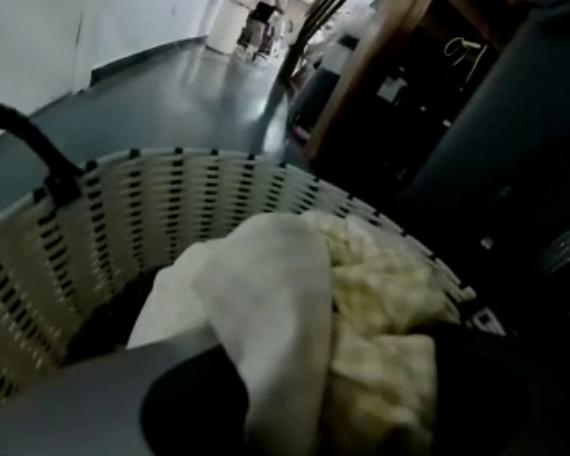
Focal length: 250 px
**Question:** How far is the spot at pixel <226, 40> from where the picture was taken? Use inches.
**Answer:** Estimated at 108.4 inches.

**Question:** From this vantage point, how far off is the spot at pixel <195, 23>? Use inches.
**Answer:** That's 90.4 inches.

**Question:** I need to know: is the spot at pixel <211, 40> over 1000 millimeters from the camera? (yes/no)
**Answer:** yes

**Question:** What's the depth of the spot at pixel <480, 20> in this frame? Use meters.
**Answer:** It's roughly 0.853 meters from the lens.

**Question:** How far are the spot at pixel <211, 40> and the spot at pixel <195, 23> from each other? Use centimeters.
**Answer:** 51.1 centimeters or so.

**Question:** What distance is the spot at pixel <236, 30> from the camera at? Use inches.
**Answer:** 106.4 inches from the camera.

